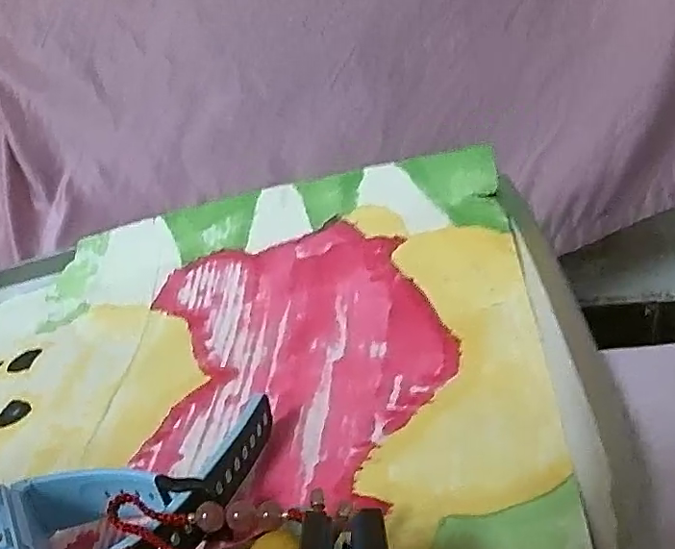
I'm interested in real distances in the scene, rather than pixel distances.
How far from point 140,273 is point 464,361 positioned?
19.2cm

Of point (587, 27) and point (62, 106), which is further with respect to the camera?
point (62, 106)

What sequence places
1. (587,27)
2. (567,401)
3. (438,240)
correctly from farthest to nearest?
(587,27) > (438,240) > (567,401)

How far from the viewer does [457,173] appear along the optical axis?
0.289 m

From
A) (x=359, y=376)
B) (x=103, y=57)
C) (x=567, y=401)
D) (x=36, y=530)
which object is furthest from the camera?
(x=103, y=57)

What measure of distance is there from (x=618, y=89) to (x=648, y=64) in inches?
2.53

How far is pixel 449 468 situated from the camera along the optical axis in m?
0.172

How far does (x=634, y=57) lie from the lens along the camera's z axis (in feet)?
2.506

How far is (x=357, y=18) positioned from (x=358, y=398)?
0.745 meters

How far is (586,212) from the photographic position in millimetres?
864

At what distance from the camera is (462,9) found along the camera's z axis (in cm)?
80.0

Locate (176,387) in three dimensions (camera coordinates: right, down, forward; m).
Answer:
(-0.069, 0.047, 0.244)

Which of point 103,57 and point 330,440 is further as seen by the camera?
point 103,57

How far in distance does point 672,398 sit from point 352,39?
0.769 metres

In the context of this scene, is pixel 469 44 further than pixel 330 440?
Yes

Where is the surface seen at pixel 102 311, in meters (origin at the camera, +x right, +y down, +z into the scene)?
(-0.131, 0.017, 0.312)

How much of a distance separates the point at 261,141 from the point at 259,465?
2.489 ft

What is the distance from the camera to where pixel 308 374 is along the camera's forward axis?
0.760ft

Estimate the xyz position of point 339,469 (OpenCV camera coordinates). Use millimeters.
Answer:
(1, 62, 183)

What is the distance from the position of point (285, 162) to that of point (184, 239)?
61.0 centimetres

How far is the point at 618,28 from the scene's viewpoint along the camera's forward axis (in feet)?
2.491

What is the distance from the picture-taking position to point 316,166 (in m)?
0.908

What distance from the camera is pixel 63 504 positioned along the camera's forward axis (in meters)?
0.168
